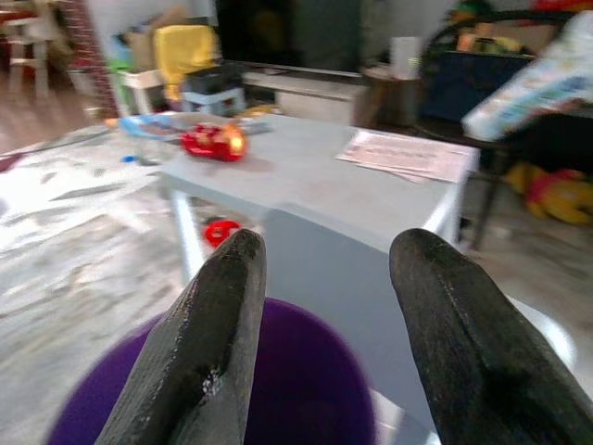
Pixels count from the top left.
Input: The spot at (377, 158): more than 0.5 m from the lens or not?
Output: yes
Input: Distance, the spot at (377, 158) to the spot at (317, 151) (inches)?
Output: It comes to 6.4 in.
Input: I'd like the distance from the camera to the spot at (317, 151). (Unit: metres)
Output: Close to 1.016 m.
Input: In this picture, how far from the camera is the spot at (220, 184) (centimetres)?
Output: The camera is 90.6 cm from the spot at (220, 184).
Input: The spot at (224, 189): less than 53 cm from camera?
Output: no
